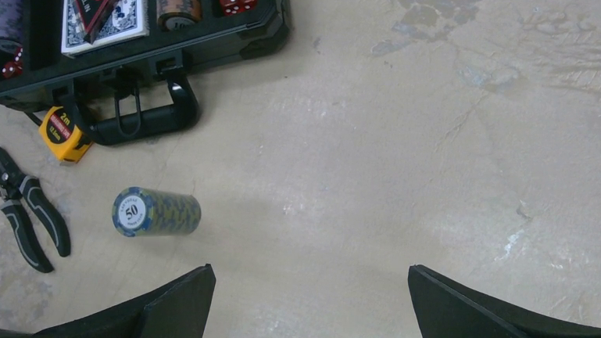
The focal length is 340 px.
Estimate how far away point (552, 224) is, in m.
0.248
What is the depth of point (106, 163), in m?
0.363
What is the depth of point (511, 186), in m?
0.258
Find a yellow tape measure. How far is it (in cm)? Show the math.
Pixel: (67, 142)
Opposite edges: (45, 115), (81, 157)
Apparent size = √((81 - 45)² + (157 - 115)²) = 55 px
True size ≈ 5.9 cm
Depth = focal length × true size / apparent size = 340 × 5.9 / 55 = 36.5 cm
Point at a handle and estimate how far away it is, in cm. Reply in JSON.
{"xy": [12, 207], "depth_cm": 37.7}
